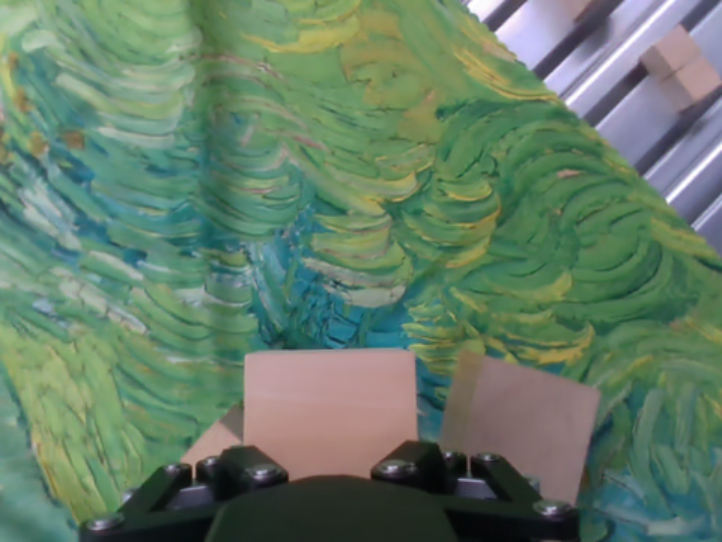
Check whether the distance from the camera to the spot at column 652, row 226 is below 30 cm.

no

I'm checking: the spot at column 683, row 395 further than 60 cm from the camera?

no

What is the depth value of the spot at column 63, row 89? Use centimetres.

38.5

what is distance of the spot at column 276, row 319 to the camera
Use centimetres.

38.2

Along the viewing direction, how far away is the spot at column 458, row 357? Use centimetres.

38.4

